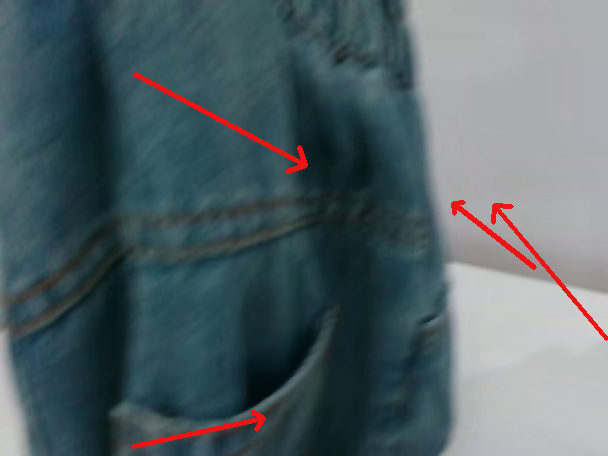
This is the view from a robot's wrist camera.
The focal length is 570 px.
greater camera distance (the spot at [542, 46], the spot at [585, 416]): spot at [542, 46]
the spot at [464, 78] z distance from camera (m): 0.395
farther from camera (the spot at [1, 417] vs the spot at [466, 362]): spot at [1, 417]
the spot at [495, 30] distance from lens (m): 0.361
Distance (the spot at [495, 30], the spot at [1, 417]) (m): 0.492
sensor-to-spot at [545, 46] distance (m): 0.347
